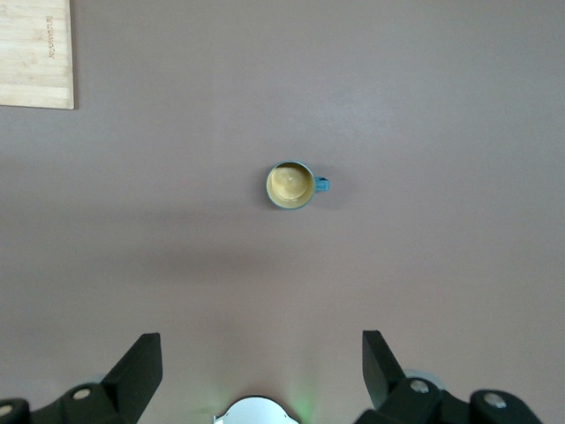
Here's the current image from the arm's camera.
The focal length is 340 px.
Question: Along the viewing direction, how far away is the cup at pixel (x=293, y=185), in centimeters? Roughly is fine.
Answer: 65 cm.

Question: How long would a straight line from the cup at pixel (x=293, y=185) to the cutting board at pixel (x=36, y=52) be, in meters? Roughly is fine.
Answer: 0.53 m.

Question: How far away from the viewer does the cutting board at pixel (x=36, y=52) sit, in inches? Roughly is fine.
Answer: 24 in.

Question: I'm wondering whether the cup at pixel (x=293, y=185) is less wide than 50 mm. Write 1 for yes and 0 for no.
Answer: 0

